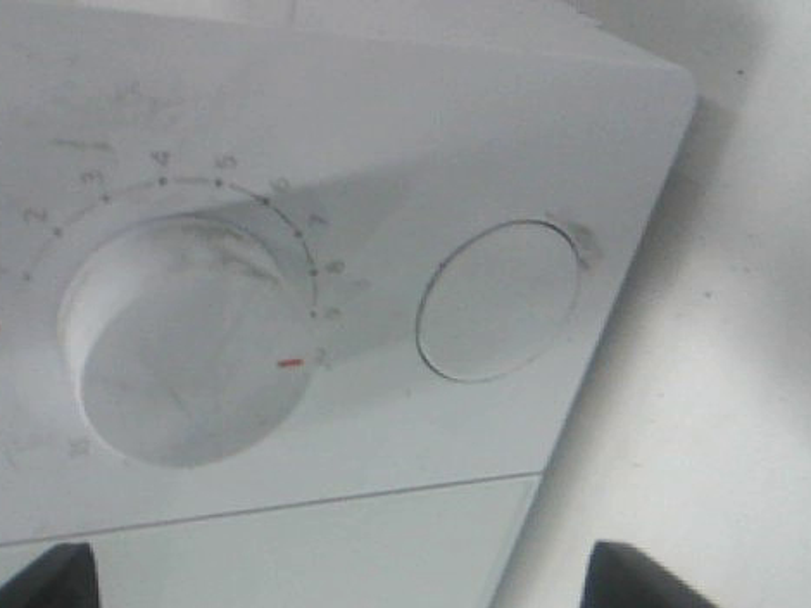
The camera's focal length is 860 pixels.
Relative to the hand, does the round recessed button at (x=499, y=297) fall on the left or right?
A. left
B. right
B. right

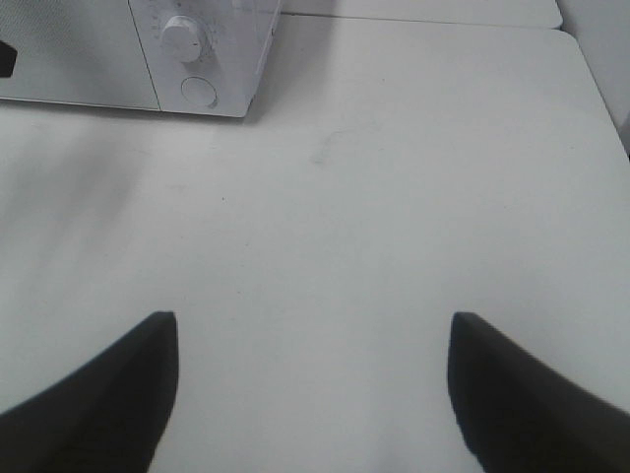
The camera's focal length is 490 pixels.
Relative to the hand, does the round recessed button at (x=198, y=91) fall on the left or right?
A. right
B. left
B. left

